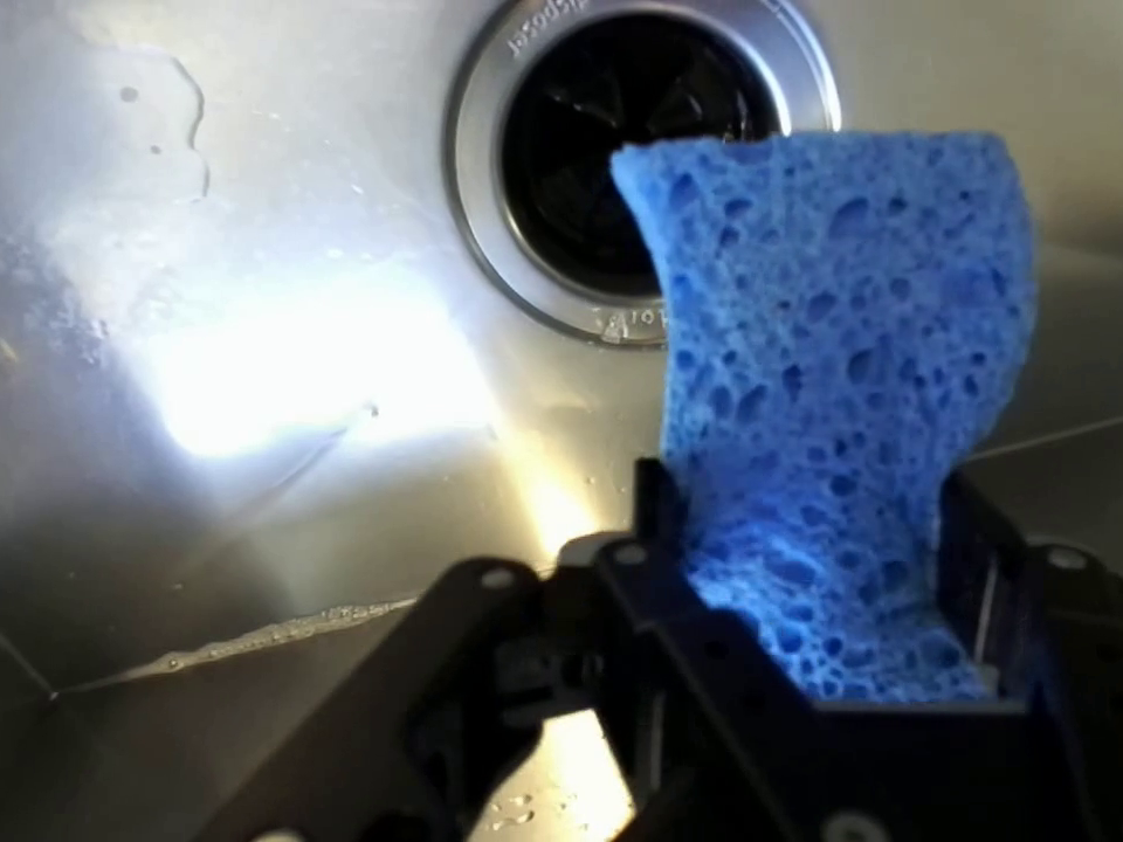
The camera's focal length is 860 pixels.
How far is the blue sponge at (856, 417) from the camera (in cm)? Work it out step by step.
True size ≈ 6.0 cm
Opposite edges: (662, 429), (1002, 409)
Apparent size = √((1002 − 662)² + (429 − 409)²) = 341 px
Distance from the camera = focal length × true size / apparent size = 860 × 6.0 / 341 = 15.1 cm
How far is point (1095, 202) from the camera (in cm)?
27.8
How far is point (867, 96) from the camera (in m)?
0.257
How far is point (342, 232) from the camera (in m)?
0.263
